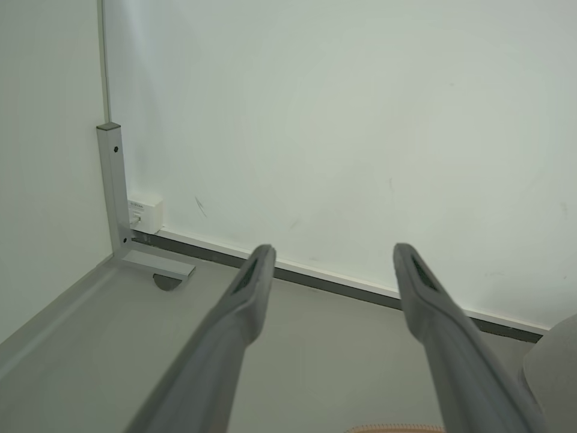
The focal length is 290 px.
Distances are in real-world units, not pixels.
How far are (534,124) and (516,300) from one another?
49.8 cm

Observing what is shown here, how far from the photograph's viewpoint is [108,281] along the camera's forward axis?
75.6 centimetres

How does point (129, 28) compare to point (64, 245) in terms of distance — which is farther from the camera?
point (129, 28)

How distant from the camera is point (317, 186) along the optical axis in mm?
718

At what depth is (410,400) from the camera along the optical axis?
23.20 inches

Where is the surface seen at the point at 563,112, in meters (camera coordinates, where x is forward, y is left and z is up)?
(0.530, -0.569, 0.221)

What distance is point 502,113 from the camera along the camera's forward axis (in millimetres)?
560

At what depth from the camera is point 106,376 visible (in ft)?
1.841

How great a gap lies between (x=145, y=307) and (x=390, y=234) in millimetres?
617

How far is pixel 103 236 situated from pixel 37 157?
0.770ft

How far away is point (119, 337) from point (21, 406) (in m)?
0.177

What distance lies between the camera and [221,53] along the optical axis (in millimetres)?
638

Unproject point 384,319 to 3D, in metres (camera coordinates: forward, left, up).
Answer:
(0.787, -0.271, -0.292)

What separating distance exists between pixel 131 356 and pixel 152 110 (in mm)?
537

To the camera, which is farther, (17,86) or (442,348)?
(17,86)

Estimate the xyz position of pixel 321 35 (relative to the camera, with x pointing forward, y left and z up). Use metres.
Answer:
(0.581, -0.065, 0.356)

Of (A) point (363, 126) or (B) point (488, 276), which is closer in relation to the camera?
(A) point (363, 126)

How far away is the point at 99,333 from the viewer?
2.080 feet

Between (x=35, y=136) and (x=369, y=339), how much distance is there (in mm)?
769

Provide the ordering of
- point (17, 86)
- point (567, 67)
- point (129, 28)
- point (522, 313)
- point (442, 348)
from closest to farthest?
point (442, 348) < point (17, 86) < point (567, 67) < point (129, 28) < point (522, 313)

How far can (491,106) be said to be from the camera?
0.560 m

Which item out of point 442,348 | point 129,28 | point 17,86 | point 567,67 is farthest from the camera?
point 129,28

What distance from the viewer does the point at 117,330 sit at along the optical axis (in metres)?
0.647
